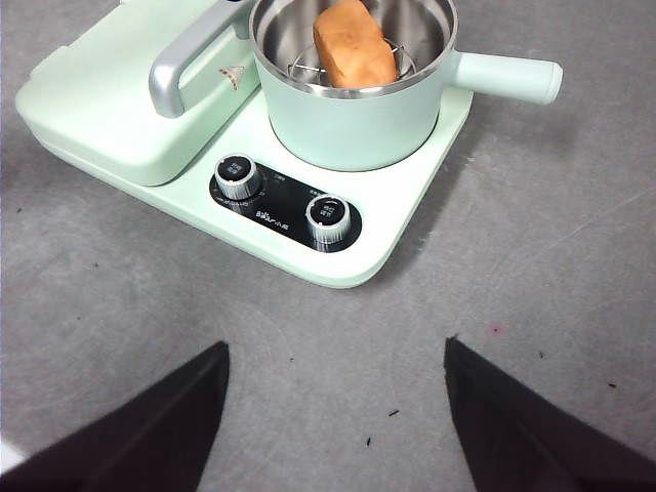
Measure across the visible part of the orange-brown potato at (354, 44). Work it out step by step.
Actual span ≈ 5.1 cm
Opposite edges: (320, 57), (383, 35)
Apparent span = √((383 − 320)² + (57 − 35)²) = 67 px
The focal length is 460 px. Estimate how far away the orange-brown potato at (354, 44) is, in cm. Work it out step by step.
Depth = focal length × actual span ÷ apparent span = 460 × 5.1 ÷ 67 = 35.0 cm
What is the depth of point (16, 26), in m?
0.603
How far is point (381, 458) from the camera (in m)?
0.328
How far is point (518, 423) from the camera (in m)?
0.081
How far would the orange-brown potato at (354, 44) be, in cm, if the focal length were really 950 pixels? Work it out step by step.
Depth = focal length × actual span ÷ apparent span = 950 × 5.1 ÷ 67 = 72.3 cm
